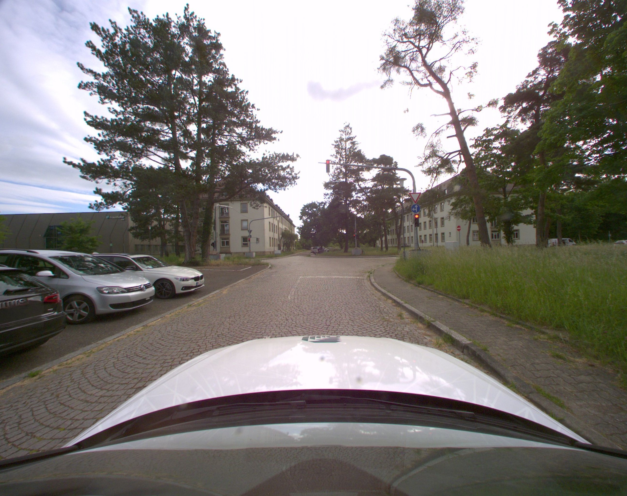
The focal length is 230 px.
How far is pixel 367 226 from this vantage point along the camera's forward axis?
40451 millimetres

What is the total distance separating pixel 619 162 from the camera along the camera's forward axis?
1292 cm

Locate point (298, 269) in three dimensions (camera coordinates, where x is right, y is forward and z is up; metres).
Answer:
(-1.38, 16.75, -1.63)

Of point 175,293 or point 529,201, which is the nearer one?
point 175,293

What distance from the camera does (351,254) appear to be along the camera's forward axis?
37638 millimetres

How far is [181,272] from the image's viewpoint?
26.8ft

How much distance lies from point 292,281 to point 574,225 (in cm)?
8646

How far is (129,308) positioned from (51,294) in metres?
2.17

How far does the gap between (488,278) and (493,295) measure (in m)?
1.10

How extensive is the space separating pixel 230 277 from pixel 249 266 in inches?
275

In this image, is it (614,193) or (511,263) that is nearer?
(511,263)

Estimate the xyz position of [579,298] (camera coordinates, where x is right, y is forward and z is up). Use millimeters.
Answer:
(4023, 3612, -778)

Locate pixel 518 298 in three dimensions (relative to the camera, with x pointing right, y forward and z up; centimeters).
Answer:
(389, 454, -99)

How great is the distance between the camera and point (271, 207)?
5637 centimetres

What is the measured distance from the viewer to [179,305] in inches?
278

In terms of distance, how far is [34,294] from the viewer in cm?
341

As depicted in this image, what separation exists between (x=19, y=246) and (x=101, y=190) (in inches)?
2370

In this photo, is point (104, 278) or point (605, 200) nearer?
point (104, 278)

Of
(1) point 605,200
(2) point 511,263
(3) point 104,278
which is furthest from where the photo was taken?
(1) point 605,200

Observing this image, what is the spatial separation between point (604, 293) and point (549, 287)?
1.01 m

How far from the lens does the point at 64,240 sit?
118ft

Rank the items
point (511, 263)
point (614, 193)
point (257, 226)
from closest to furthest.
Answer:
point (511, 263)
point (614, 193)
point (257, 226)

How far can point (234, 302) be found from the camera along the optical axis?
277 inches
